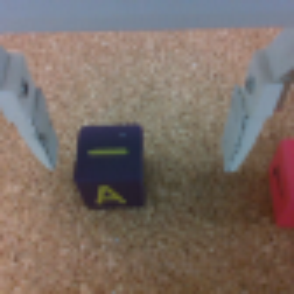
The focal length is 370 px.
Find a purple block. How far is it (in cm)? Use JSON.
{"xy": [110, 173], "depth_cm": 18.5}
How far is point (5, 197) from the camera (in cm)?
21.8
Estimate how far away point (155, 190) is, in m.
0.217
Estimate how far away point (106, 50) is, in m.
0.284
